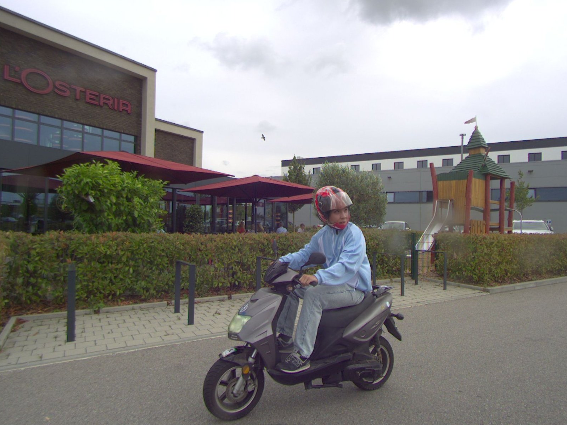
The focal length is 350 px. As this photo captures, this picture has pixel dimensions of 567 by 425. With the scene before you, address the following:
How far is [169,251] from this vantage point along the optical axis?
6.08 m

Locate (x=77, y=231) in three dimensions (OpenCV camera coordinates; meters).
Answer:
(-3.81, 0.33, 6.36)

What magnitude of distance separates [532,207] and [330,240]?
35.1 m

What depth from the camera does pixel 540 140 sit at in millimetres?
55453

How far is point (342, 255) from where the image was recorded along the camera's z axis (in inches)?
119

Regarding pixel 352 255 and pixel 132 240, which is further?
pixel 132 240

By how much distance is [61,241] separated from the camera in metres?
5.27

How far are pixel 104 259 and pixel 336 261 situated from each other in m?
4.17

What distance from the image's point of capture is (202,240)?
21.2ft

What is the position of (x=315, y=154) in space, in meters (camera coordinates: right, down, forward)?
(6.49, -11.55, 72.93)

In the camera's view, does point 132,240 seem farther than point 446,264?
No

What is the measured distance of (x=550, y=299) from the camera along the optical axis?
668 centimetres

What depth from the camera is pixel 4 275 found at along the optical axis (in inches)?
198

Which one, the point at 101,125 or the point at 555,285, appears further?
the point at 101,125

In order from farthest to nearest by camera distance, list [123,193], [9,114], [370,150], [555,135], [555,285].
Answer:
1. [370,150]
2. [555,135]
3. [9,114]
4. [555,285]
5. [123,193]

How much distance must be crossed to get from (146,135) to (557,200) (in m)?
33.2

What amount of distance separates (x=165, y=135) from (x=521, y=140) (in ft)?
191

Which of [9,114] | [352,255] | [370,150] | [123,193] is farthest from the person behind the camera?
[370,150]

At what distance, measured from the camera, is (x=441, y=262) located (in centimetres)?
762

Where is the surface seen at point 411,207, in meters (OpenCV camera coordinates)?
(13.03, -0.45, 35.73)

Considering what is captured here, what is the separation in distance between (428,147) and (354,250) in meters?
66.2

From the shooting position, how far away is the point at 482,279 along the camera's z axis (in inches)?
316

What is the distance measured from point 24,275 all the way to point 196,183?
30.6ft
